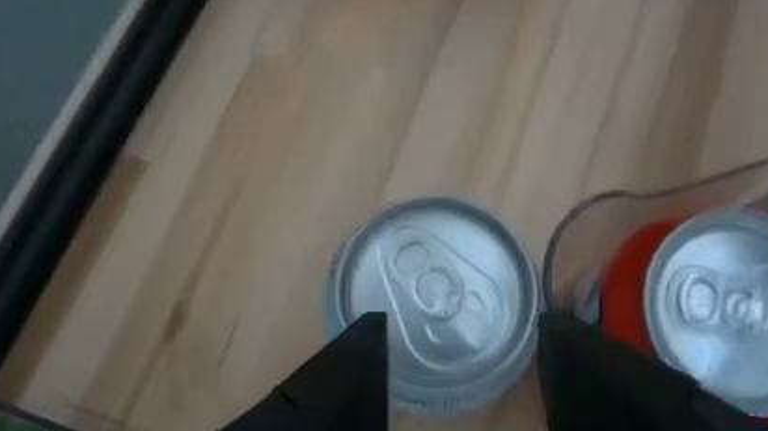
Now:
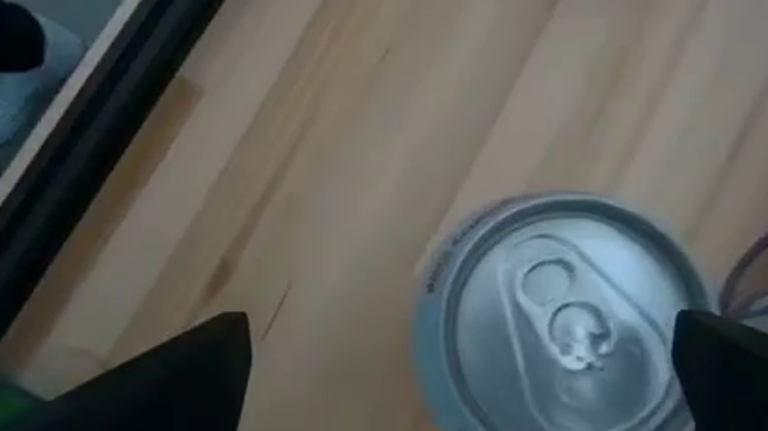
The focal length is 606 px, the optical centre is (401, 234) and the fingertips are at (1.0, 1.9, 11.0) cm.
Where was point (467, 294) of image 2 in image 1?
[356, 275]
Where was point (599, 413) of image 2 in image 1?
[460, 346]
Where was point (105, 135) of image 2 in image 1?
[66, 206]
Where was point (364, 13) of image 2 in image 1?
[277, 87]
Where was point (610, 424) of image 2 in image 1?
[470, 354]
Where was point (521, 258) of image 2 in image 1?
[391, 243]
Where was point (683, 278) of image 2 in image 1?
[507, 244]
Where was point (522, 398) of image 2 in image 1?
[403, 343]
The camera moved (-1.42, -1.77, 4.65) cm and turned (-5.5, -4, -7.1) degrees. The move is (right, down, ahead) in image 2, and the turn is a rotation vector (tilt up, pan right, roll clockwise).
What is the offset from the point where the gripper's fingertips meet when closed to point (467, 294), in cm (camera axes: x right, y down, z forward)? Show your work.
In image 1: (356, 275)
Lens distortion: small
With the camera's turn undone = (356, 275) rotated by (5.5, 4, 7.1) degrees = (397, 214)
Shift in y = 214 − 294 = -80 px
Pixels from centre = 214 − 234 = -20 px
Depth = (focal length × move down − pixels from centre × move ahead) ÷ shift = (606 × (-1.77) − (-20) × 4.65) ÷ (-80) = (-1072.62 − (-93)) ÷ (-80) = -979.62 ÷ (-80) = 12.2 cm
Right of the camera = (x − centre x) × depth ÷ focal length = (467 − 401) × 12.2 ÷ 606 = 1.3 cm
Down from the camera = (y − centre y) × depth ÷ focal length = (294 − 234) × 12.2 ÷ 606 = 1.2 cm
Offset = (right, down, depth) − fingertips = (1.3, 1.2, 12.2) − (1.0, 1.9, 11.0) = (0.3, -0.7, 1.2) cm
Would the fingertips close on that exact spot? maybe
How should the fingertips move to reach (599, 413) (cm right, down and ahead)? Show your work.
In image 1: (460, 346)
Lens distortion: small
With the camera's turn undone = (460, 346) rotated by (5.5, 4, 7.1) degrees = (491, 297)
Shift in y = 297 − 413 = -116 px
Pixels from centre = 297 − 234 = 63 px
Depth = (focal length × move down − pixels from centre × move ahead) ÷ shift = (606 × (-1.77) − 63 × 4.65) ÷ (-116) = (-1072.62 − 292.95) ÷ (-116) = -1365.57 ÷ (-116) = 11.8 cm
Right of the camera = (x − centre x) × depth ÷ focal length = (599 − 401) × 11.8 ÷ 606 = 3.9 cm
Down from the camera = (y − centre y) × depth ÷ focal length = (413 − 234) × 11.8 ÷ 606 = 3.5 cm
Offset = (right, down, depth) − fingertips = (3.9, 3.5, 11.8) − (1.0, 1.9, 11.0) = (2.9, 1.6, 0.8) cm
Would the fingertips close on that exact spot? maybe
